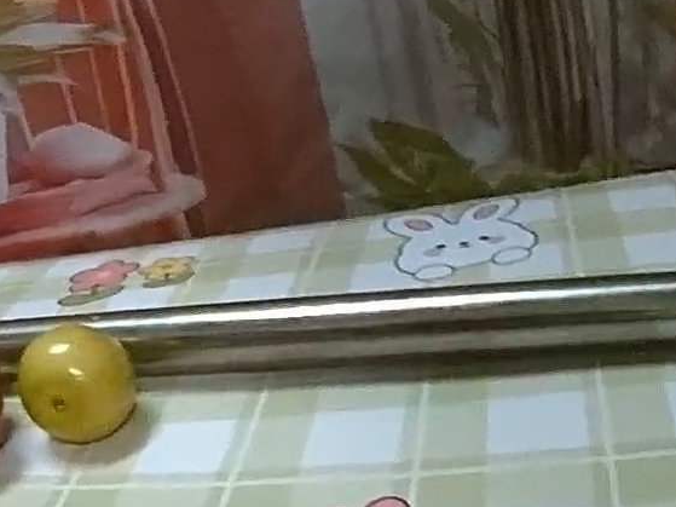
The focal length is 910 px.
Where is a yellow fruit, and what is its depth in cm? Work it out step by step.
Position in the image: (76, 376)
Endpoints: (50, 330), (103, 437)
Span in pixels = √((103 − 50)² + (437 − 330)²) = 119 px
Actual span ≈ 4.8 cm
Distance = focal length × actual span / span in pixels = 910 × 4.8 / 119 = 36.7 cm
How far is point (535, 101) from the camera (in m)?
0.65
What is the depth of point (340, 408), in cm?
34.5
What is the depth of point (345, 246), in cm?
47.6
